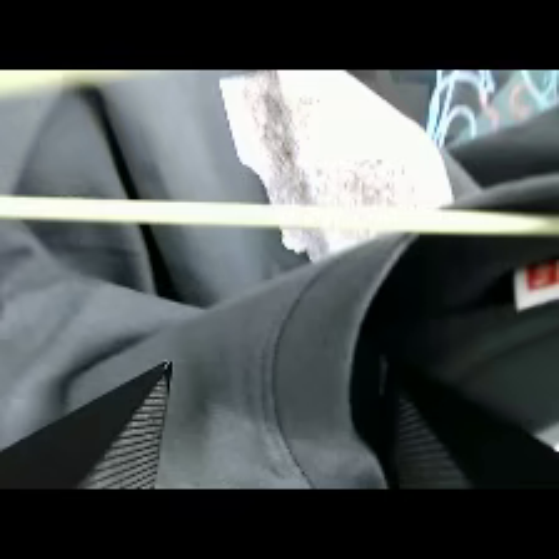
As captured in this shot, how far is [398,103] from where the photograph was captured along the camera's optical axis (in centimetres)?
34.3

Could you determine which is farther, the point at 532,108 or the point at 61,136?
the point at 532,108

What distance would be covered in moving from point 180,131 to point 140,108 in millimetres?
21

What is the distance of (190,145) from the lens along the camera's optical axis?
0.282m

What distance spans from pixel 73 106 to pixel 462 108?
23.3 centimetres

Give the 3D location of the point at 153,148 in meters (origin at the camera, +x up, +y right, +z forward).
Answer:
(0.064, -0.049, 0.273)

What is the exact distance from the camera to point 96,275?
10.37 inches

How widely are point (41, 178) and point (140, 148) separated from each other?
0.046 meters

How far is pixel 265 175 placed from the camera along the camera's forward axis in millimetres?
301

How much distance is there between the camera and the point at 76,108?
10.22 inches

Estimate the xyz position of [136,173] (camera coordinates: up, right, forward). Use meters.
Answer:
(0.053, -0.057, 0.273)

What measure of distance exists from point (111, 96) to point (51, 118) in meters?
0.028

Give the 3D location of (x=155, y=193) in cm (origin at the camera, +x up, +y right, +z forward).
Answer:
(4.4, -4.8, 27.7)

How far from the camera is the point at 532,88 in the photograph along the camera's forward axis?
1.284 feet

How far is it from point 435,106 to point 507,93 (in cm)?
6.1

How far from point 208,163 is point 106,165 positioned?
0.048 metres

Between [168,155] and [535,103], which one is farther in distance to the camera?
[535,103]

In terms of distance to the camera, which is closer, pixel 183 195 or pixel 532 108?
pixel 183 195

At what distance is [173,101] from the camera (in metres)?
0.275

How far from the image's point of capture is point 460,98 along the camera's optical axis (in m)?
0.365

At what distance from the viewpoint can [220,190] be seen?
29.1 centimetres
